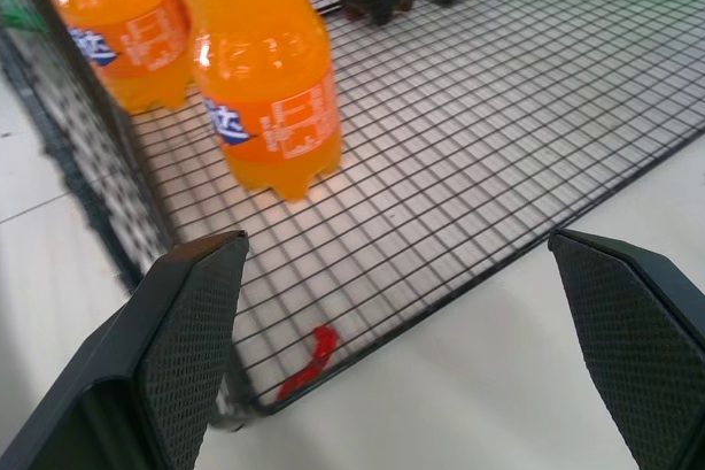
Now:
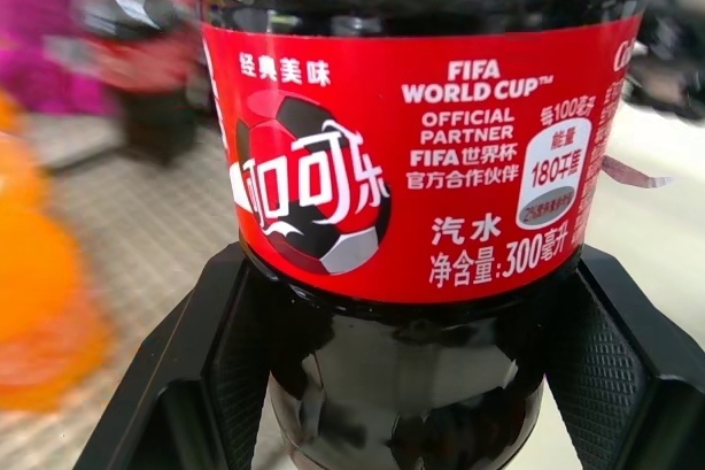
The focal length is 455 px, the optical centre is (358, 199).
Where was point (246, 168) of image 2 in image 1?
moved
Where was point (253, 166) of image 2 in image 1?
moved
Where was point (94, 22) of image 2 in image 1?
out of view
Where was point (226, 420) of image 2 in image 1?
on the gripper
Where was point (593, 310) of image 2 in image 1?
on the gripper
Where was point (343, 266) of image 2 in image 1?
out of view
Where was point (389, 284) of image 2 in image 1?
out of view
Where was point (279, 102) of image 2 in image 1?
out of view
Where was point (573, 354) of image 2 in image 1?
on the gripper
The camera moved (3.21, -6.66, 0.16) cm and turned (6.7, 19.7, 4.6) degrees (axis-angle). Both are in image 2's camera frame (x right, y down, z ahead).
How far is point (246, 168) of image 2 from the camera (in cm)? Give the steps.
Match in image 1: it moved, so can't triangulate
Depth ≈ 6.3 cm
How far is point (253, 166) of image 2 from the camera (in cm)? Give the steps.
Match in image 1: it moved, so can't triangulate
Depth ≈ 6.1 cm
